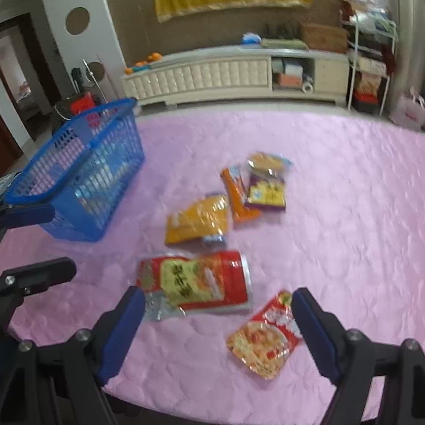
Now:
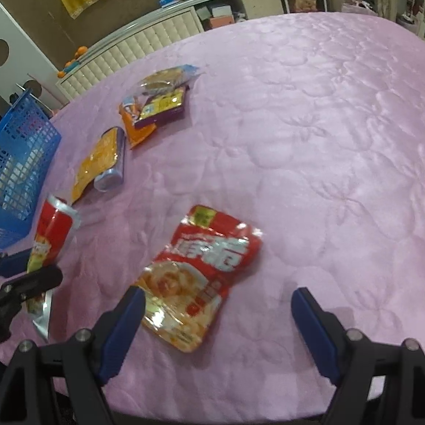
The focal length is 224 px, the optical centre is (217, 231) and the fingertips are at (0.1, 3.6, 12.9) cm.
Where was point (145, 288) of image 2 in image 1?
[243, 335]
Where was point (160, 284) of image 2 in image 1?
[252, 335]
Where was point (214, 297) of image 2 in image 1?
[285, 349]
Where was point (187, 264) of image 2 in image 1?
[276, 328]
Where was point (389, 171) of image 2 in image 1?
[396, 297]
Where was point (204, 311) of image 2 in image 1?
[278, 357]
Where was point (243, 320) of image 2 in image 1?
[298, 366]
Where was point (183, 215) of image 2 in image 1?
[274, 293]
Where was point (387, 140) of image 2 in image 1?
[402, 275]
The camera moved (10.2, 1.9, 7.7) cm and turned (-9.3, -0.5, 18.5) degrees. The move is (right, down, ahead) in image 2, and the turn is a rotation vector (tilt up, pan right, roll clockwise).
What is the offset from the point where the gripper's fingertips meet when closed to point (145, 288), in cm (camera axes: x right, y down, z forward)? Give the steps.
In image 1: (243, 335)
Lens distortion: too large to triangulate
Estimated depth ≈ 13.6 cm
Right of the camera ≈ -4.6 cm
Down from the camera ≈ 3.7 cm
Offset = (right, down, depth) - fingertips = (-4.6, 3.7, 13.6) - (0.1, 3.6, 12.9) = (-4.7, 0.1, 0.7) cm
Between the fingers? maybe
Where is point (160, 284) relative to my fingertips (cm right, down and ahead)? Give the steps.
In image 1: (252, 335)
Lens distortion: too large to triangulate
Estimated depth ≈ 13.3 cm
Right of the camera ≈ -3.6 cm
Down from the camera ≈ 3.3 cm
Offset = (right, down, depth) - fingertips = (-3.6, 3.3, 13.3) - (0.1, 3.6, 12.9) = (-3.7, -0.3, 0.4) cm
Between the fingers? maybe
